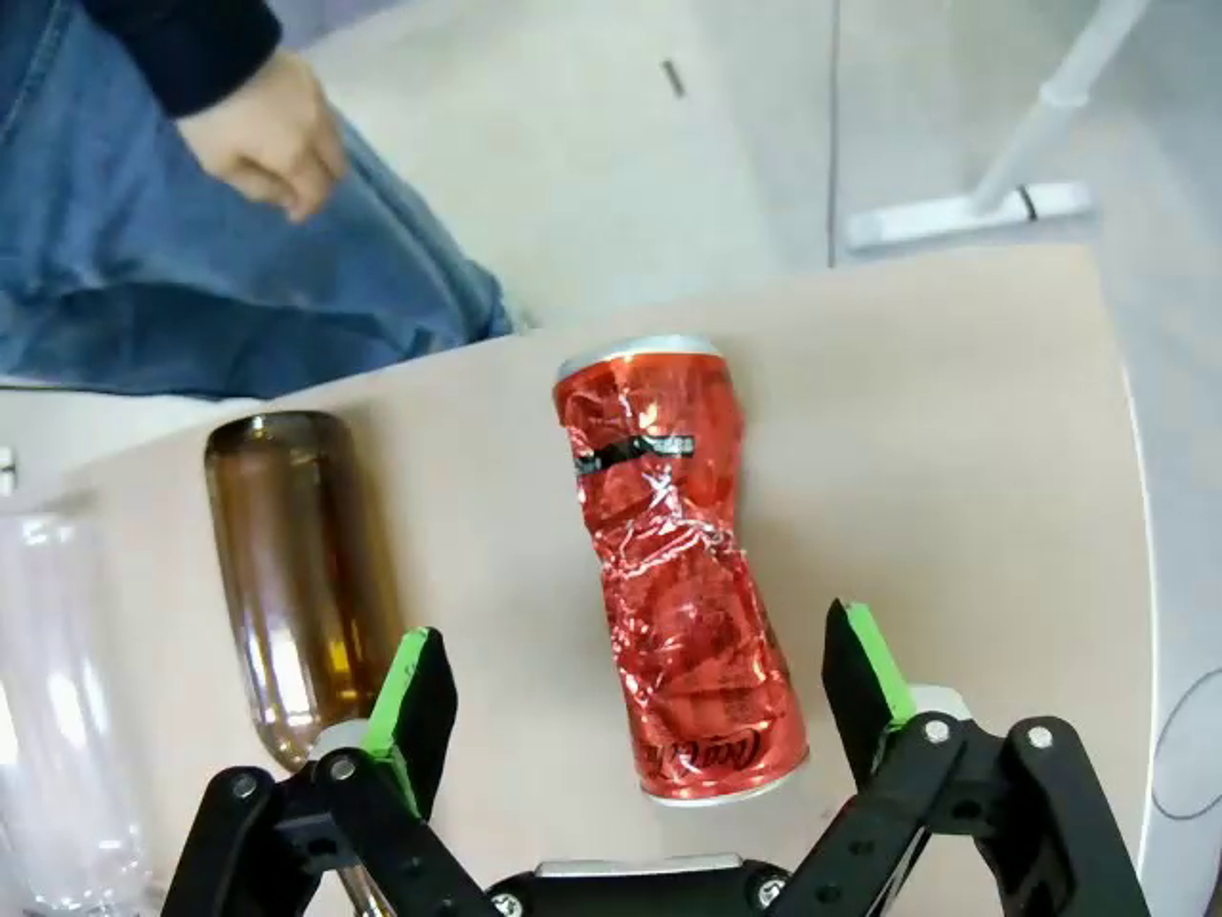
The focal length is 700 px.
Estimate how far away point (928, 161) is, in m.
1.018
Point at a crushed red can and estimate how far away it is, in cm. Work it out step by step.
Pixel: (646, 405)
Opposite edges: (633, 340), (735, 797)
Span in pixels = sqrt((735 - 633)**2 + (797 - 340)**2) = 468 px
Physical span ~ 12.3 cm
Depth = focal length * physical span / span in pixels = 700 * 12.3 / 468 = 18.4 cm
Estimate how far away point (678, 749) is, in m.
0.171
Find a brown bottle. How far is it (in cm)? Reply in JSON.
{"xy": [316, 635], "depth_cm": 19.9}
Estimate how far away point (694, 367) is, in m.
0.178
